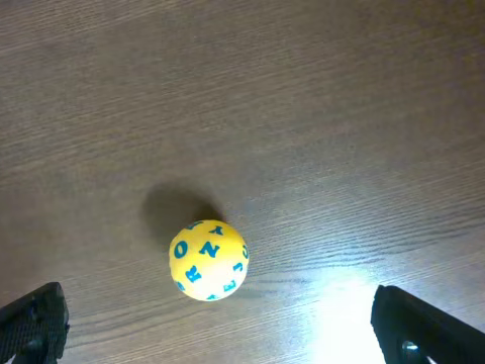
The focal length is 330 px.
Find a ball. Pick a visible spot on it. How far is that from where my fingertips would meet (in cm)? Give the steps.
Where the fingertips would meet: at (222, 301), depth ~ 9.5 cm
Ball: at (209, 260), depth ~ 24.5 cm
Forward = object depth - fingertip depth = 24.5 - 9.5 = 15.0 cm
Right of the fingertips ~ -1.0 cm
Down from the fingertips ~ 2.4 cm
Total distance = sqrt(forward**2 + right**2 + down**2) = sqrt(15.0**2 + (-1.0)**2 + 2.4**2) = 15.2 cm
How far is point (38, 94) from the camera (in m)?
0.280
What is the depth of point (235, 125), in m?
0.296
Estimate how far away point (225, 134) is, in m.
0.297
